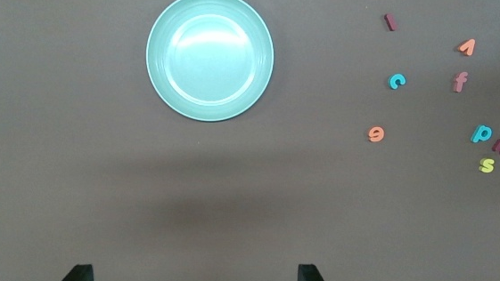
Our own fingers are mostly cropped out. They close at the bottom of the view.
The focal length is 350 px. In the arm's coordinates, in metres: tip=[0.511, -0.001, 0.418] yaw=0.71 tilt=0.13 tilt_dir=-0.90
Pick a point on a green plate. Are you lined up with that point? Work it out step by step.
Green plate: pixel (209, 56)
Spot straight below the gripper: (213, 124)
Error right in the image ≈ -0.005 m
Error up in the image ≈ 0.111 m
Image right, in the arm's axes = (cos(yaw), sin(yaw)) = (cos(0.71), sin(0.71)) = (0.758, 0.652)
Image up, in the arm's axes = (-sin(yaw), cos(yaw)) = (-0.652, 0.758)
Move = error right × image right + error up × image up = -0.005 × (0.758, 0.652) + 0.111 × (-0.652, 0.758) = (-0.076, 0.081) m
Goal = tip + move = (0.511, -0.001) + (-0.076, 0.081) = (0.435, 0.080) m
Length of the move = √((-0.076)² + 0.081²) = 0.111 m
Lined up (within 0.02 m)? 0.111 ≥ 0.02, so no
